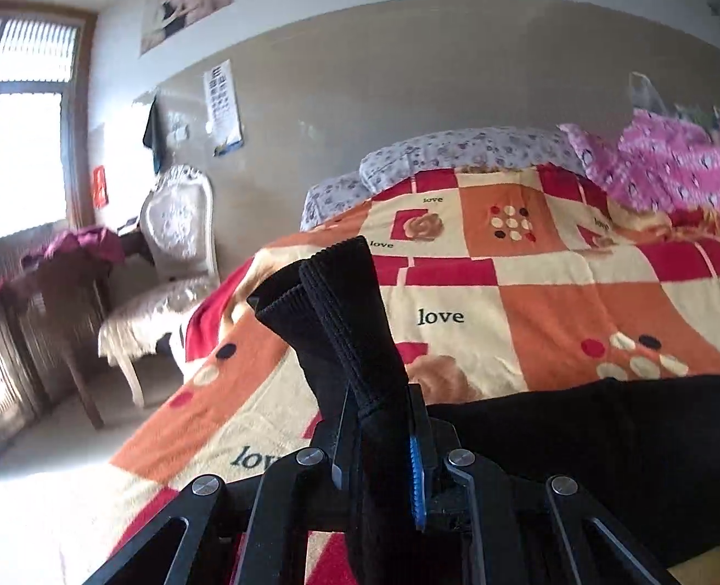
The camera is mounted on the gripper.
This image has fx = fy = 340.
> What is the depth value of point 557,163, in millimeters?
942 millimeters.
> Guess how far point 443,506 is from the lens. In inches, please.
2.4 inches.
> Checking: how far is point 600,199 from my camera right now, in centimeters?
85.4 centimeters.
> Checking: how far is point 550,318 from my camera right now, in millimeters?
336 millimeters.
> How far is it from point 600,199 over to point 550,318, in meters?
0.828 meters.
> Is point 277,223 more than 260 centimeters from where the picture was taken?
No.
